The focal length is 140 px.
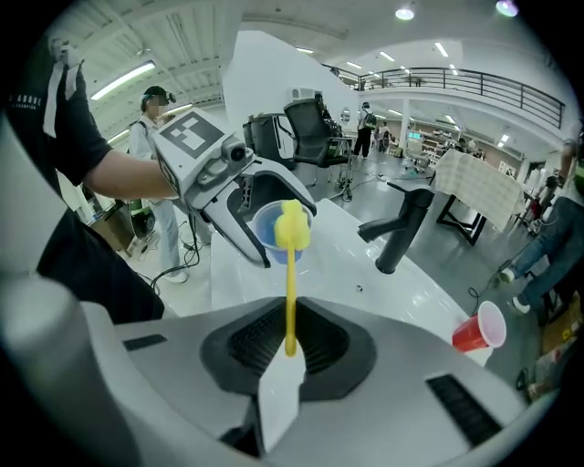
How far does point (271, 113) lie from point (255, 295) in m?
2.723

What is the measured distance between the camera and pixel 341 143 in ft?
3.989

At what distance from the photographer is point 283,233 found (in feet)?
0.454

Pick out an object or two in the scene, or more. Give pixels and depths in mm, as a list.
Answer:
- yellow brush (290, 275): 123 mm

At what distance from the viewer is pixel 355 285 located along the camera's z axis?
0.811 ft

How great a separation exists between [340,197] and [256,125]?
187.5cm

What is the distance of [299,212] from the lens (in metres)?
0.146

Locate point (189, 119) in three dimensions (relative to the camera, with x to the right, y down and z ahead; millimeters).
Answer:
(-112, -120, 104)

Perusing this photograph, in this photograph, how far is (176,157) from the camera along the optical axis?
9.7 cm

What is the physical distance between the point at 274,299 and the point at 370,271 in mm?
241

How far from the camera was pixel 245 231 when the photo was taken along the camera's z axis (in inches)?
5.30

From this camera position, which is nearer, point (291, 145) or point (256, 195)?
point (256, 195)

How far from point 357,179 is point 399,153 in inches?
135.02

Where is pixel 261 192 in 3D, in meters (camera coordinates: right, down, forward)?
(-0.045, -0.052, 0.192)

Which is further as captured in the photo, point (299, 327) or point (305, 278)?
point (305, 278)

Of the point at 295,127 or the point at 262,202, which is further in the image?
the point at 295,127

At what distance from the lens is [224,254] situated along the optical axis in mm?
341

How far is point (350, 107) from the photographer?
10.967 feet
